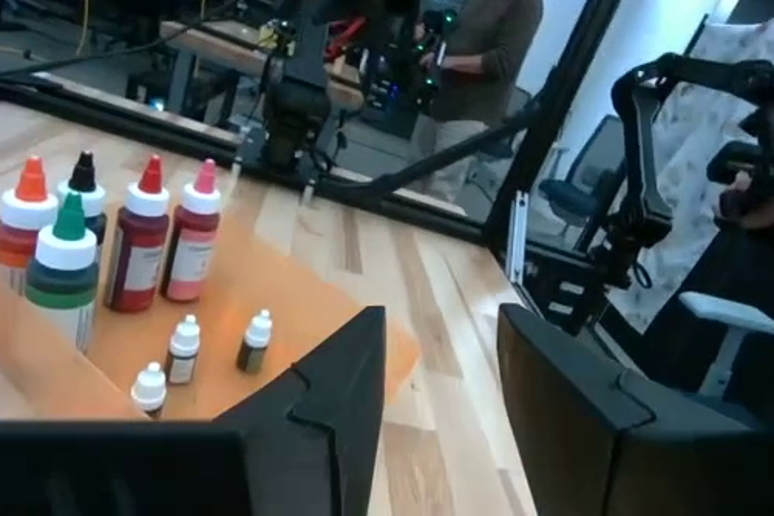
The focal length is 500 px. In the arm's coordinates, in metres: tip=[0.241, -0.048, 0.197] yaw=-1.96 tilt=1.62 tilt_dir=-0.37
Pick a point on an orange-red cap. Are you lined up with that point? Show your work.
Orange-red cap: at (31, 189)
Spot straight below the gripper: below the picture
Gap right in the picture ≈ -0.211 m
Gap up in the picture ≈ 0.189 m
Picture right, in the arm's axes = (cos(yaw), sin(yaw)) = (cos(-1.96), sin(-1.96)) = (-0.379, -0.925)
Picture up, in the arm's axes = (-sin(yaw), cos(yaw)) = (0.925, -0.379)
Move = gap right × picture right + gap up × picture up = -0.211 × (-0.379, -0.925) + 0.189 × (0.925, -0.379) = (0.255, 0.124) m
Target = tip + move = (0.241, -0.048) + (0.255, 0.124) = (0.496, 0.076) m
Length of the move = √(0.255² + 0.124²) = 0.284 m
Lined up (within 0.02 m)? 0.284 ≥ 0.02, so no
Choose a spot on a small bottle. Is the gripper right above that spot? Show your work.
Small bottle: at (186, 339)
Spot straight below the gripper: below the picture
Gap right in the picture ≈ -0.103 m
Gap up in the picture ≈ 0.196 m
Picture right, in the arm's axes = (cos(yaw), sin(yaw)) = (cos(-1.96), sin(-1.96)) = (-0.379, -0.925)
Picture up, in the arm's axes = (-sin(yaw), cos(yaw)) = (0.925, -0.379)
Move = gap right × picture right + gap up × picture up = -0.103 × (-0.379, -0.925) + 0.196 × (0.925, -0.379) = (0.220, 0.021) m
Target = tip + move = (0.241, -0.048) + (0.220, 0.021) = (0.461, -0.027) m
Length of the move = √(0.220² + 0.021²) = 0.221 m
Lined up (within 0.02 m)? 0.221 ≥ 0.02, so no
